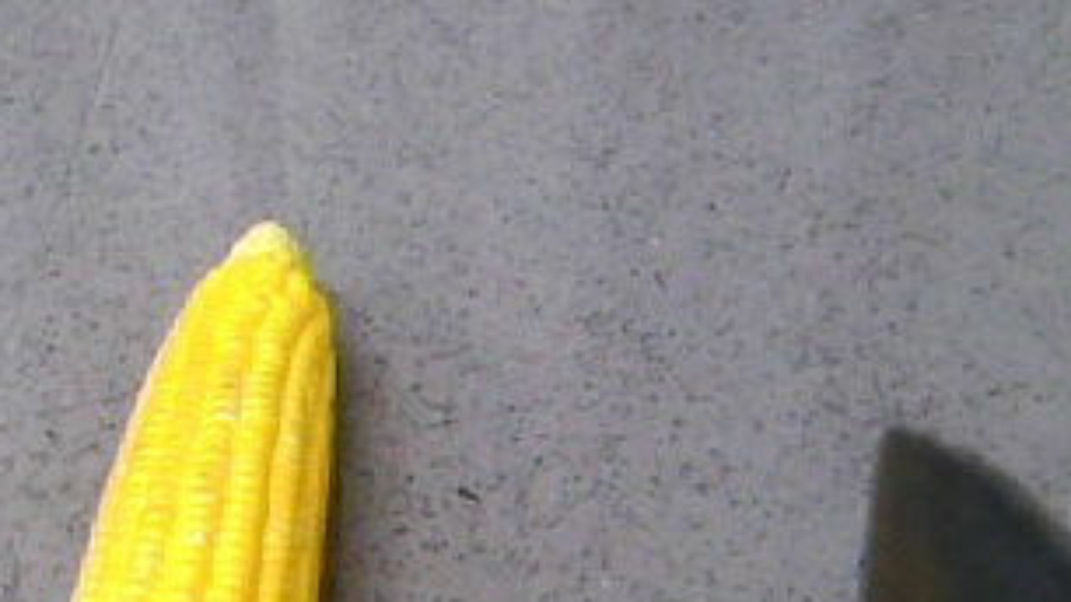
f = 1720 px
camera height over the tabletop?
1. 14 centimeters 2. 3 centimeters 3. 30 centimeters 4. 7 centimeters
3
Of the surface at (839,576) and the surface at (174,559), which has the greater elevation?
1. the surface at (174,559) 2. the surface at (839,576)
1
